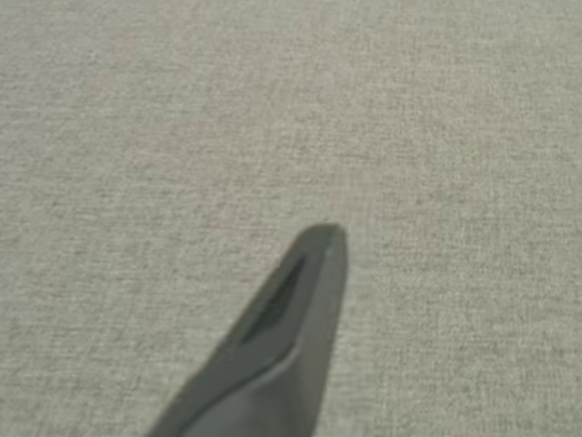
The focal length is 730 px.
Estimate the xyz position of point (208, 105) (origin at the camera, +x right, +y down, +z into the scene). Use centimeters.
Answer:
(-2.6, -3.9, 26.3)

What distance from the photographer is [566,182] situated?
0.212 m

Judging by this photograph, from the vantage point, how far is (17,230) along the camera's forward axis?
22.7 centimetres

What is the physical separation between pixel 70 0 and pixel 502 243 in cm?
23.3

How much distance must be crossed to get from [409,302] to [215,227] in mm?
62

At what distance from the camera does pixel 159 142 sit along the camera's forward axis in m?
0.250

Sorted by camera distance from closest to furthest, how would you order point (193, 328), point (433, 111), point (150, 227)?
point (193, 328) → point (150, 227) → point (433, 111)

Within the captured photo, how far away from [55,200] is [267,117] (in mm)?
69

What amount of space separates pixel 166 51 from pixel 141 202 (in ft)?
0.296

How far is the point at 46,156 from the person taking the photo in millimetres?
251

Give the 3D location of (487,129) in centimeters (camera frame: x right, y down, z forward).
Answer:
(6.6, -3.0, 23.6)

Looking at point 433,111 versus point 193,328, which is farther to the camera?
point 433,111

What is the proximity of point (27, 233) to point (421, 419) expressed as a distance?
0.412ft

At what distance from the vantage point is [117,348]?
19.0cm

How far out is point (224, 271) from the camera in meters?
0.204

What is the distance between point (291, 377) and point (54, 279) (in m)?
0.140

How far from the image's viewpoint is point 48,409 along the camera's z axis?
0.181 m

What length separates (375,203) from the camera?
21.5cm

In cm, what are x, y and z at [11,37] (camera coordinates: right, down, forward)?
(-10.7, -7.2, 31.9)

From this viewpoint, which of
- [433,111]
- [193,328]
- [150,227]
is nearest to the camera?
[193,328]

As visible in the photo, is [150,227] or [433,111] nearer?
[150,227]

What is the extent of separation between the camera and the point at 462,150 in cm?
22.9
